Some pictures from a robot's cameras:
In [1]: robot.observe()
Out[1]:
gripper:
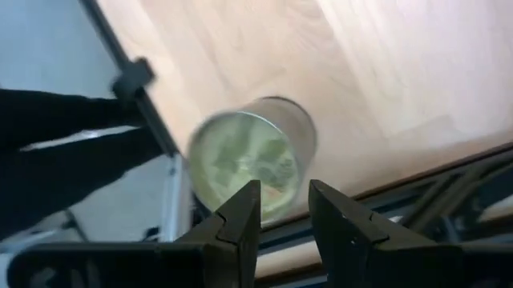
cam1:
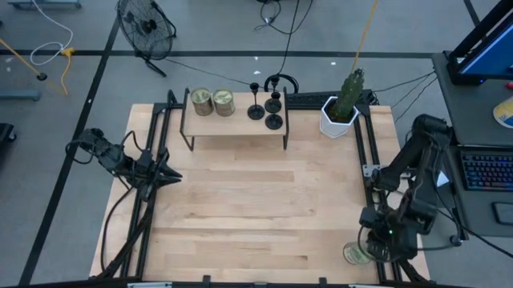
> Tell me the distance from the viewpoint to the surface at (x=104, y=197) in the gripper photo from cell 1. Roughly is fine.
Estimated at 147 cm.
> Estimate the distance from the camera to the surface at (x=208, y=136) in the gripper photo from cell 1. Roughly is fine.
Somewhere near 17 cm.
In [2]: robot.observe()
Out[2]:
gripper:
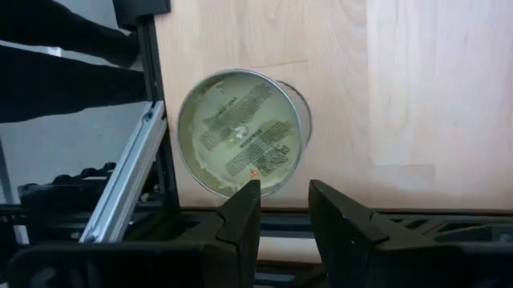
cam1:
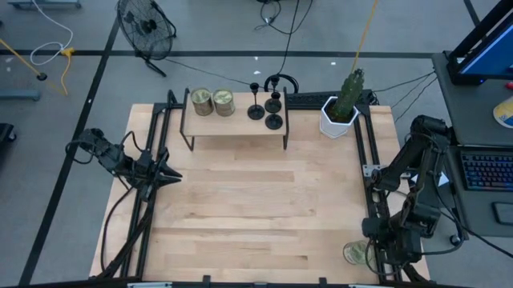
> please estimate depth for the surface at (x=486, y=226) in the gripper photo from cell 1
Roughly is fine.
Somewhere near 18 cm.
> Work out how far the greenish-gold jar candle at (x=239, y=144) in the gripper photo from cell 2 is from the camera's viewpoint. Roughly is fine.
Approximately 16 cm.
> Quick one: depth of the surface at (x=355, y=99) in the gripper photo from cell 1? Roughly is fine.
21 cm, roughly.
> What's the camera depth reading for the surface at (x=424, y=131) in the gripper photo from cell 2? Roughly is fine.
The depth is 20 cm.
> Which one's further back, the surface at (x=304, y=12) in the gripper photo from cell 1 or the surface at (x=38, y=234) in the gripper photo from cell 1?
Probably the surface at (x=38, y=234) in the gripper photo from cell 1.
